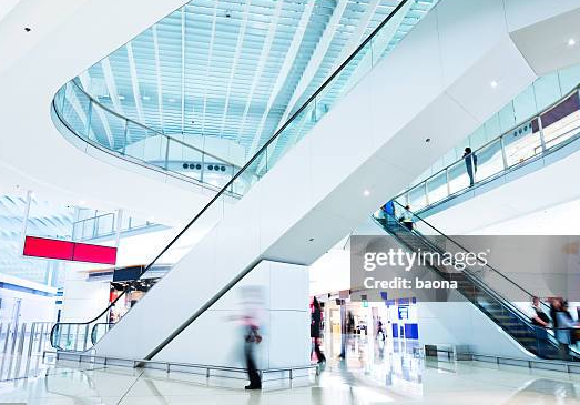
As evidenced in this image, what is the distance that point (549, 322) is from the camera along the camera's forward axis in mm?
9711

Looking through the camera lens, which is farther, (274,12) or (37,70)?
(274,12)

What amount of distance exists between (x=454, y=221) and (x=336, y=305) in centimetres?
2018

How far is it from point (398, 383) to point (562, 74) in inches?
432

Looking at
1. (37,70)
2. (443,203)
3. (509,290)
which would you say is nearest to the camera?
(37,70)

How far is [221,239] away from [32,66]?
4.02 metres

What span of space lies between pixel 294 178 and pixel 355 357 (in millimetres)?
6823

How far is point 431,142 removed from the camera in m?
6.25

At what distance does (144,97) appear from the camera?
13415 millimetres

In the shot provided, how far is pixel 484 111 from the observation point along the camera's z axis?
5.93m

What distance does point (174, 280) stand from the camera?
8.76 m

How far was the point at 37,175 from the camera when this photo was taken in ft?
36.5

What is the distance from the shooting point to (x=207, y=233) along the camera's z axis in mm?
8503

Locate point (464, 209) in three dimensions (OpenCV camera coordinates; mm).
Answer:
(4933, 184, 12861)

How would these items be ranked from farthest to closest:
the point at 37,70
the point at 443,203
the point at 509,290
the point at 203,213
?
the point at 443,203, the point at 509,290, the point at 203,213, the point at 37,70

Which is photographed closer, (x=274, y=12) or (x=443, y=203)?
(x=274, y=12)

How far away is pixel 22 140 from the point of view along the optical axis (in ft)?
29.8

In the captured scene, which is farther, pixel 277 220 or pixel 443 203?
pixel 443 203

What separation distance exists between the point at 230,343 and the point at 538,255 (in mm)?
12890

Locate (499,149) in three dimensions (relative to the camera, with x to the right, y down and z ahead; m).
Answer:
(5.69, -1.45, 12.27)

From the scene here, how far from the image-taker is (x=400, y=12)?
643 cm

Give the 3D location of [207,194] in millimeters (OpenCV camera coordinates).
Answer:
(-2311, -223, 12762)

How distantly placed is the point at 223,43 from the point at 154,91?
341cm
